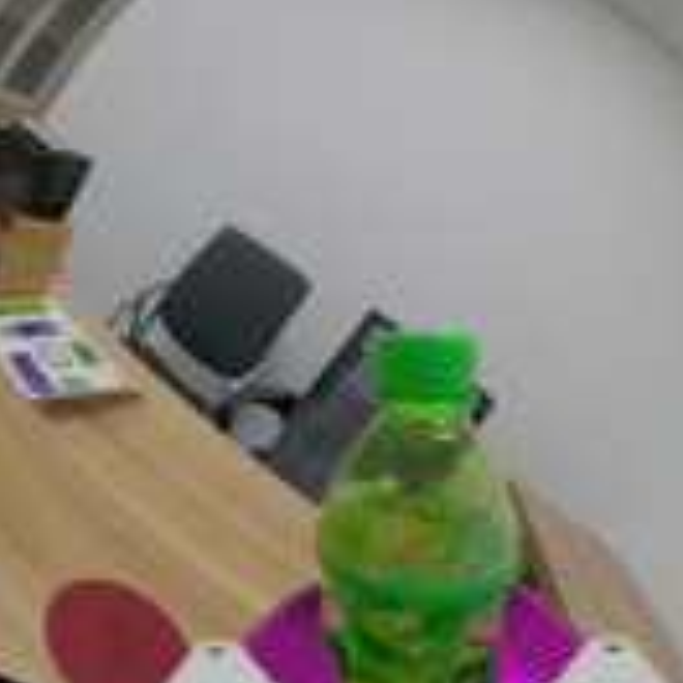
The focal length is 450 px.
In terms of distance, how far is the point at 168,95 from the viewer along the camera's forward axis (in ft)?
5.245

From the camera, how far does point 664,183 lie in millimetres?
1284

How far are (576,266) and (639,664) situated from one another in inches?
60.79

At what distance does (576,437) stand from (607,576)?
633 mm

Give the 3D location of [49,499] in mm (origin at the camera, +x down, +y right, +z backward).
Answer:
(95, -200, -239)

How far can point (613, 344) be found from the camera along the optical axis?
1.374 meters

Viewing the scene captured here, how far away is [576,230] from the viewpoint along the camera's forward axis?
137.0cm

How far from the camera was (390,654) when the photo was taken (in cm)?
8.5

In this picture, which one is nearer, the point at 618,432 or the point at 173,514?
the point at 173,514

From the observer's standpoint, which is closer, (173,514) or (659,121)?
(173,514)

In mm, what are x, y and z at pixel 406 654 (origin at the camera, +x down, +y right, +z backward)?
(70, 12, -83)

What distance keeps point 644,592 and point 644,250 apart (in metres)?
1.150

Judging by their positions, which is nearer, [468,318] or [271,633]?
[271,633]

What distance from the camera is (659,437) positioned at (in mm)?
1277

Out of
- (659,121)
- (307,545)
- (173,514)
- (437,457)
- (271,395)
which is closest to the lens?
(437,457)

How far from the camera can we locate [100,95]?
1.665 m

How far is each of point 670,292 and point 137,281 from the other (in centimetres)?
202.1

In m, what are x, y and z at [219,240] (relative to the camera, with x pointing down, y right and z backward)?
(-0.333, -0.401, -1.417)

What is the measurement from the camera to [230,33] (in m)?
1.535

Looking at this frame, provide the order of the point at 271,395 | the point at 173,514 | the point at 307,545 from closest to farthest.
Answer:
the point at 173,514 → the point at 307,545 → the point at 271,395

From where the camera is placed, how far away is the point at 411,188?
1463 mm

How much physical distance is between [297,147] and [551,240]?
0.940 m

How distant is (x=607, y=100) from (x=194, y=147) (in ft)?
5.170
